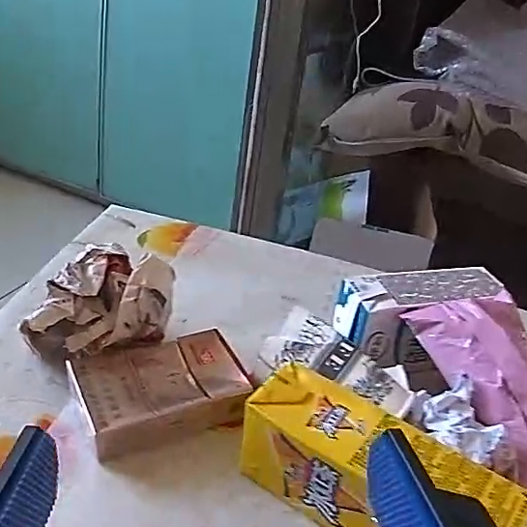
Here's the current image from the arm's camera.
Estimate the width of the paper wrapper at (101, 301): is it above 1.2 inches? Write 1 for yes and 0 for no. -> 1
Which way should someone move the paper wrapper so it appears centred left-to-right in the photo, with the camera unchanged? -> right
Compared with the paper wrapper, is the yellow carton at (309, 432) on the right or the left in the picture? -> right
